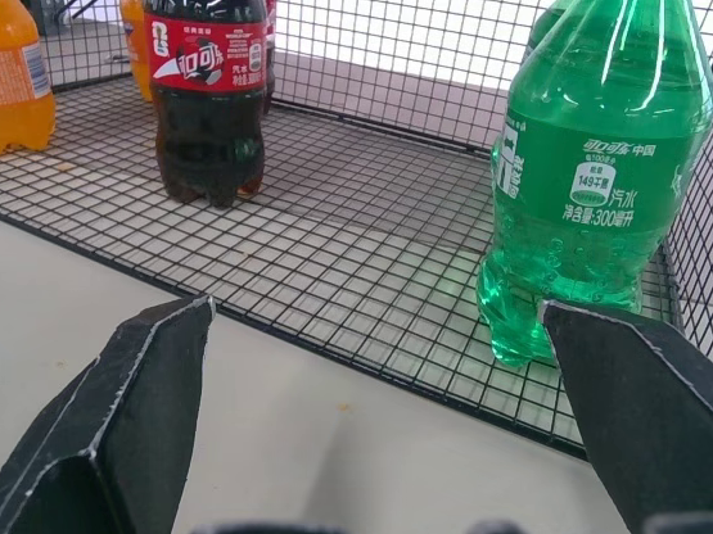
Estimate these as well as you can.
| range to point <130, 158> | 0.34 metres |
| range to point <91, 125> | 0.39 metres |
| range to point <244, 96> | 0.27 metres |
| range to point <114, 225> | 0.27 metres |
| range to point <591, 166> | 0.15 metres |
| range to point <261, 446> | 0.17 metres |
